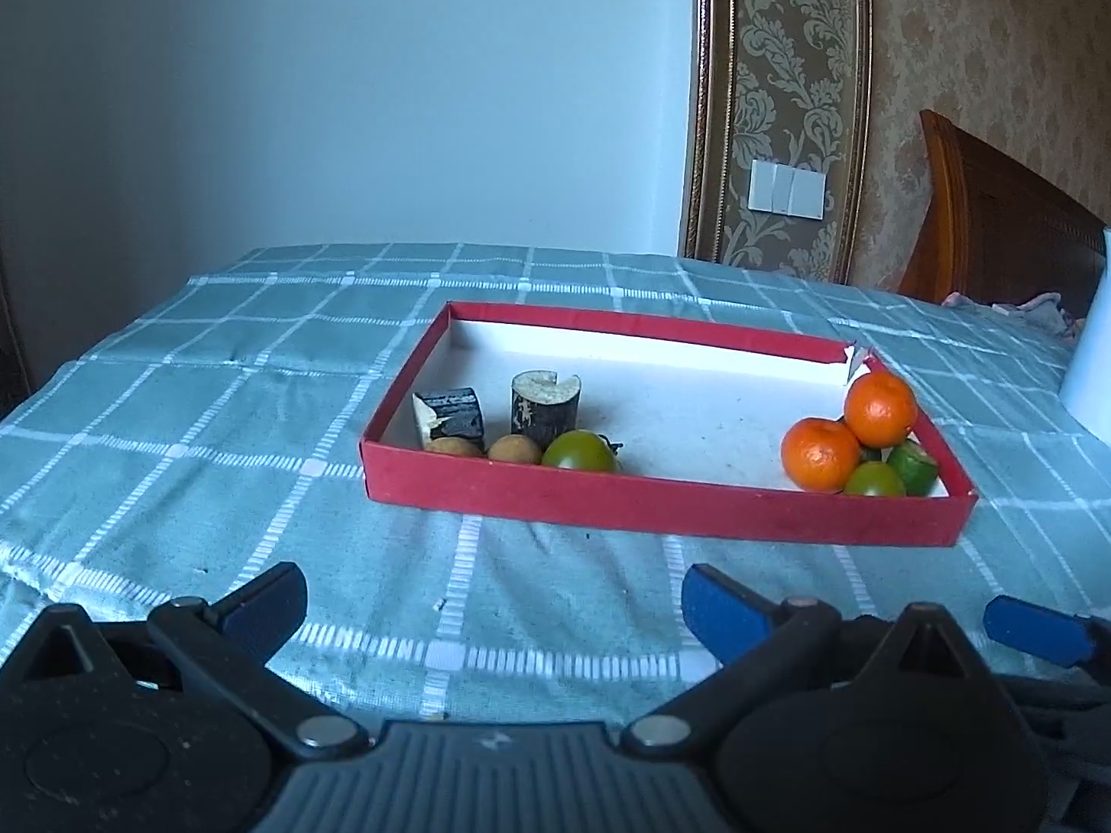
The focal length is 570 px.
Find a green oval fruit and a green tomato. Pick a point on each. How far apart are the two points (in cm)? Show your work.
Green oval fruit: at (874, 478), depth ≈ 23.9 cm
Green tomato: at (577, 450), depth ≈ 25.3 cm
Gap in the image plane ≈ 15.4 cm
Depth gap = 25.3 − 23.9 = 1.4 cm
Distance = √(gap in the image plane² + depth gap²) = √(15.4² + 1.4²) = 15.5 cm
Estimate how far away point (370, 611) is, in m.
0.21
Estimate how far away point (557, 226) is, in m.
0.92
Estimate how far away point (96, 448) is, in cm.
29.8
